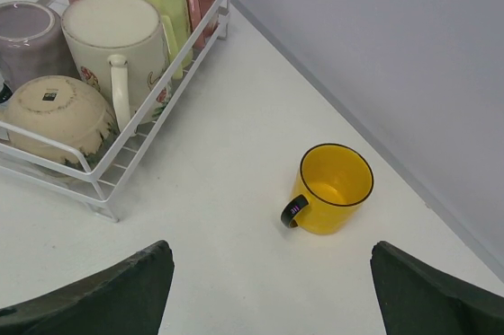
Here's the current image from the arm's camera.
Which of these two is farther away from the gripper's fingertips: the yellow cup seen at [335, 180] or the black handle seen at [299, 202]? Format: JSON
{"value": "yellow cup"}

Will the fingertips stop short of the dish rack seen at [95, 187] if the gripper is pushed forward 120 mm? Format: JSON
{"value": true}

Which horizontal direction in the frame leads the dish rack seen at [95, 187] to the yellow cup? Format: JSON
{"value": "right"}

